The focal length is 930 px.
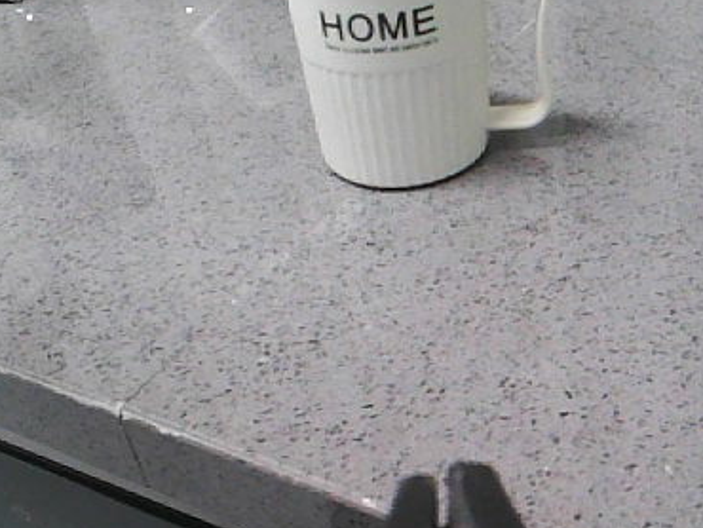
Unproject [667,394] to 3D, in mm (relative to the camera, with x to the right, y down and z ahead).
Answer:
(94, 39, 268)

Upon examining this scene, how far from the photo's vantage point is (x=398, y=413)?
280 millimetres

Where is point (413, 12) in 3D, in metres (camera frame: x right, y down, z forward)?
(0.022, -0.089, 0.333)

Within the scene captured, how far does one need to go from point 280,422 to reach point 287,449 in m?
0.01

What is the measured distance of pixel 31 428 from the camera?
1.135ft

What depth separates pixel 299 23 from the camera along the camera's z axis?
0.36 meters

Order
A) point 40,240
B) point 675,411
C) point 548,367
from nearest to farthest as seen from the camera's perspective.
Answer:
1. point 675,411
2. point 548,367
3. point 40,240

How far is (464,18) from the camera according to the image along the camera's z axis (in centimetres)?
34.6

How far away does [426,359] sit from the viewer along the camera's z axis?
0.977ft

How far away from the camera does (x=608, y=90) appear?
0.43 meters

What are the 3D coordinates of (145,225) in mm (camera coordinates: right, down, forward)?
(-85, -16, 400)

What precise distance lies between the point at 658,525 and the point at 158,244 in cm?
23.2

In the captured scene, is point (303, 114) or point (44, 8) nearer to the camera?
point (303, 114)

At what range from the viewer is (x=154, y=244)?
38.7 centimetres

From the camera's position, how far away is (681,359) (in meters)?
0.28

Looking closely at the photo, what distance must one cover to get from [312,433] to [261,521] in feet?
0.11

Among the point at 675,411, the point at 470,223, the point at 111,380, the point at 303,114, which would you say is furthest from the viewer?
the point at 303,114

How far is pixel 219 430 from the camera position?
0.29 metres

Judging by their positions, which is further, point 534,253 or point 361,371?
point 534,253

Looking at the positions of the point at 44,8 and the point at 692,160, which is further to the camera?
the point at 44,8

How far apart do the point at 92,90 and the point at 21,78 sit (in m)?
0.05

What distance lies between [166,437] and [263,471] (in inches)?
1.50

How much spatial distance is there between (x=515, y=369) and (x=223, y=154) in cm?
20.7
